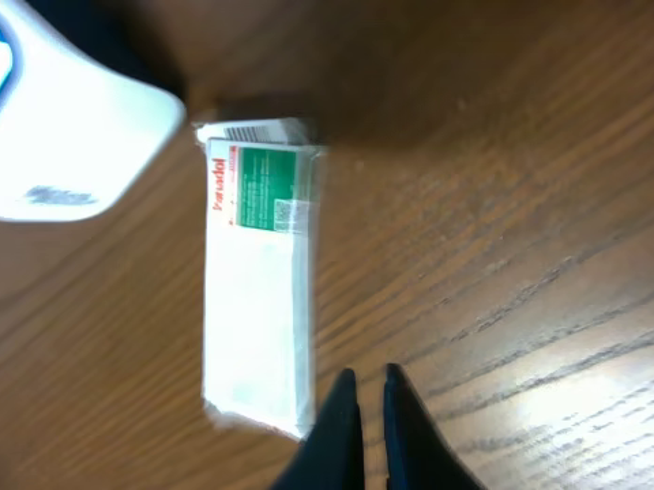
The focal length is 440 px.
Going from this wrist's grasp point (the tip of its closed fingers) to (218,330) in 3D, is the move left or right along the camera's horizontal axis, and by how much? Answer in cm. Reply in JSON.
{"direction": "left", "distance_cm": 6.0}

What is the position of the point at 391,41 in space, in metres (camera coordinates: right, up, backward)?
(0.026, 0.081, -0.172)

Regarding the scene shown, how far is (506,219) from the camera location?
0.170 meters

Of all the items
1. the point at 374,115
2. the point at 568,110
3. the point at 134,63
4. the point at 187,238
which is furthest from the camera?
the point at 187,238

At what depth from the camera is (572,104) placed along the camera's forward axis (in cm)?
15.4

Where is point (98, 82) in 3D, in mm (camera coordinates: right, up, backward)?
(-83, 60, -168)

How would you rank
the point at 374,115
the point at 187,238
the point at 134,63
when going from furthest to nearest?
the point at 187,238
the point at 134,63
the point at 374,115

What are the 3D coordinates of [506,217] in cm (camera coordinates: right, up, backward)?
(7.1, 1.1, -16.9)

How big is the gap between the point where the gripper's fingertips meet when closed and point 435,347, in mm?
104

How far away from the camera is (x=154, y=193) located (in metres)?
0.229

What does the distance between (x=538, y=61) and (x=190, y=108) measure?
153 millimetres

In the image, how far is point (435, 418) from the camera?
0.196 metres

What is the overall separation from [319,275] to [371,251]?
2.8cm

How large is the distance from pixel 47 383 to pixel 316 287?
19.6 centimetres

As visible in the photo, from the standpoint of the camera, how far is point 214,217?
0.215m

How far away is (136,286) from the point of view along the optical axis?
24.4cm

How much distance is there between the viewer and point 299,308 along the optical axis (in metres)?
0.208

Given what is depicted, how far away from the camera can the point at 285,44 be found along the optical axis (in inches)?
7.45

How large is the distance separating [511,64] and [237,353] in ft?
0.578

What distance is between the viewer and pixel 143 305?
24.5 cm

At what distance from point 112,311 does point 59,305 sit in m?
0.039

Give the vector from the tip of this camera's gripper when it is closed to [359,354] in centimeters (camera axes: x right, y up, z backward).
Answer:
(0.8, -1.6, -10.9)

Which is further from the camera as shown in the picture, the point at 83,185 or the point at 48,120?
the point at 83,185

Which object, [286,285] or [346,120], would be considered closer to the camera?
[346,120]

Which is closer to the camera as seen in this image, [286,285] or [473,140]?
[473,140]

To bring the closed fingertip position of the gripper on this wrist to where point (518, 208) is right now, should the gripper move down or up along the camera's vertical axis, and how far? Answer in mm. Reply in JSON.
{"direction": "up", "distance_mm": 49}

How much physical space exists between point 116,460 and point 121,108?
0.211m
